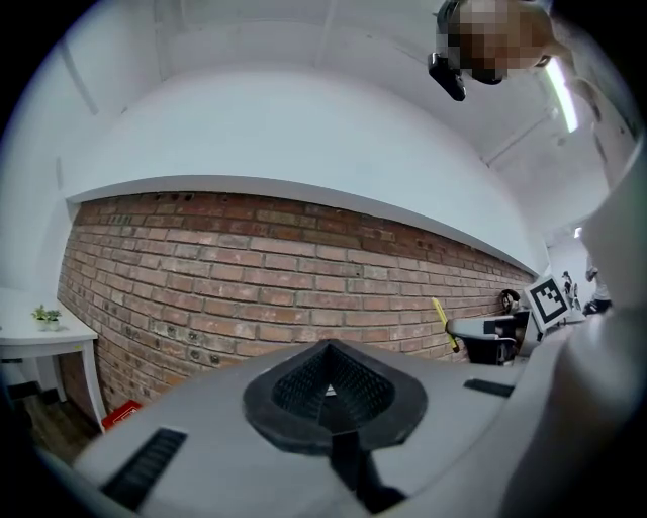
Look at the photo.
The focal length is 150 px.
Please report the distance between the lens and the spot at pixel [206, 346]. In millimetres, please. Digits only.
384

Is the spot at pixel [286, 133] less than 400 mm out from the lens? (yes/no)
no

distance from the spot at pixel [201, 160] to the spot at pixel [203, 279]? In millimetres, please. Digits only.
426

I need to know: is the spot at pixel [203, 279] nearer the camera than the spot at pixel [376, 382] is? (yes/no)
no

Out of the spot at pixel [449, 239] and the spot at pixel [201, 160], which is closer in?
spot at pixel [201, 160]

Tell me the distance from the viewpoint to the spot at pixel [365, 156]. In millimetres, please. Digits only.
551

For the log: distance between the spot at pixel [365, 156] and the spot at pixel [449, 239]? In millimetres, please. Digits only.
678

